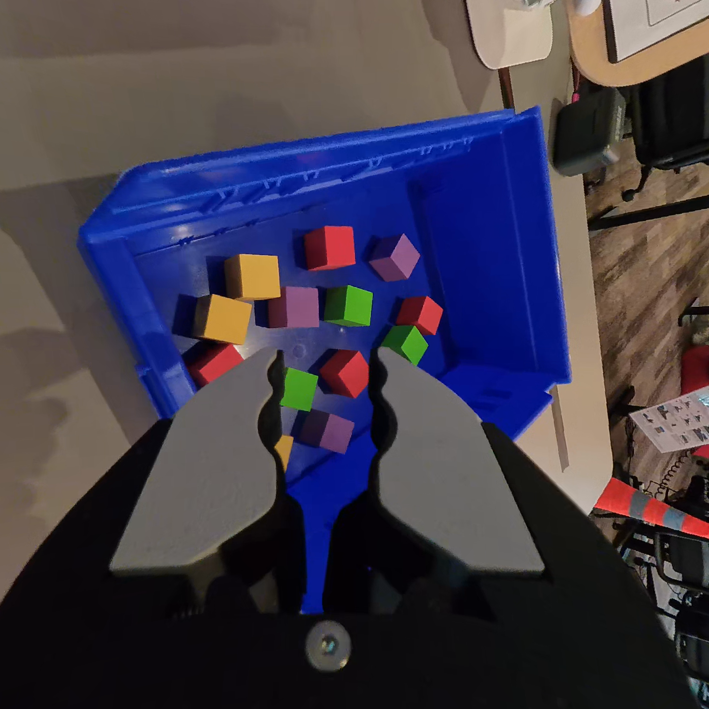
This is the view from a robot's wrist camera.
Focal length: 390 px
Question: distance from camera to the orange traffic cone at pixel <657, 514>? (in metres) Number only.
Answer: 1.647

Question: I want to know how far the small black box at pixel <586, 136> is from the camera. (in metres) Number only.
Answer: 0.494

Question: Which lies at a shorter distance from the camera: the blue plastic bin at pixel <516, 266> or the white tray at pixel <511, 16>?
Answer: blue plastic bin

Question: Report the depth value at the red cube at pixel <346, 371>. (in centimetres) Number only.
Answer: 27.9

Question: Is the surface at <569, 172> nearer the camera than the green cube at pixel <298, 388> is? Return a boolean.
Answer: false

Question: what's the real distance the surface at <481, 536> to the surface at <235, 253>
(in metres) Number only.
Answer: 0.228

